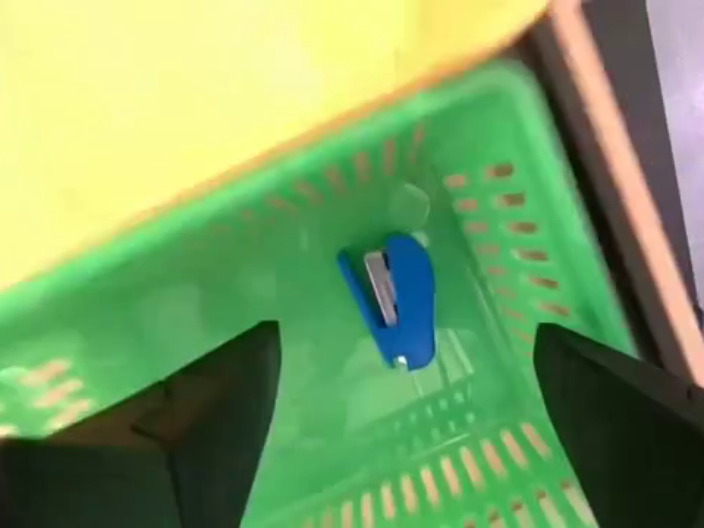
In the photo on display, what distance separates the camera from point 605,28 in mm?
145

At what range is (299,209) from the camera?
14.5 cm

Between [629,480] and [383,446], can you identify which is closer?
[629,480]

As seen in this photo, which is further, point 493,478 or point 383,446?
point 383,446

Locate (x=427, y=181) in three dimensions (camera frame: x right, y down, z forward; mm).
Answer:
(22, -25, 140)

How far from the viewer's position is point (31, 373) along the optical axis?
162 mm

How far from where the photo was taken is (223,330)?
15.4cm

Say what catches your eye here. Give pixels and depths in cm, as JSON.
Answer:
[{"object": "small blue stapler", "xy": [392, 299], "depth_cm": 13.9}]

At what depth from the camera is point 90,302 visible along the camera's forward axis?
0.14 metres

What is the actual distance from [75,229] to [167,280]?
0.04m

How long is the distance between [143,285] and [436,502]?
10.9cm

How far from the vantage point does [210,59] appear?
0.14m

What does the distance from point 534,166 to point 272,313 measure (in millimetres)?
92

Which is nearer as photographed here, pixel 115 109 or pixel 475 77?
pixel 475 77

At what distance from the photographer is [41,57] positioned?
0.473 ft

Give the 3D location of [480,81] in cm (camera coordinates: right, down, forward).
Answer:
(2.4, -3.4, 8.8)

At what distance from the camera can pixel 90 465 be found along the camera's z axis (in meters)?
0.04

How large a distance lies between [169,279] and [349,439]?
0.08m
